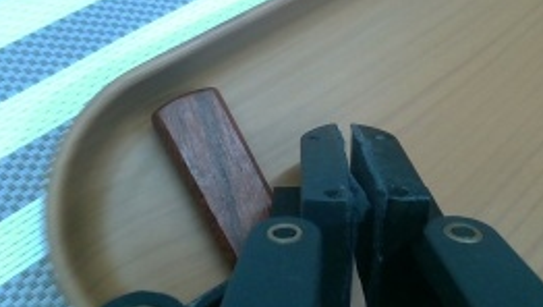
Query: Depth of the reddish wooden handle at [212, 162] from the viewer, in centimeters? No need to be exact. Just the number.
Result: 10
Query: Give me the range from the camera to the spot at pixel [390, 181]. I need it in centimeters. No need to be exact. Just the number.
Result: 8
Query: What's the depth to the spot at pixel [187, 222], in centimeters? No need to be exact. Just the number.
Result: 10
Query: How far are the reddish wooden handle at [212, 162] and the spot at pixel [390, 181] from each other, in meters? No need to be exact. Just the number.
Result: 0.04
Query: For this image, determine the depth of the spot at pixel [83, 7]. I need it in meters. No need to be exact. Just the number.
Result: 0.11
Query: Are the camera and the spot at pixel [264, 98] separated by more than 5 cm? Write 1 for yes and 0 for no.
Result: 1
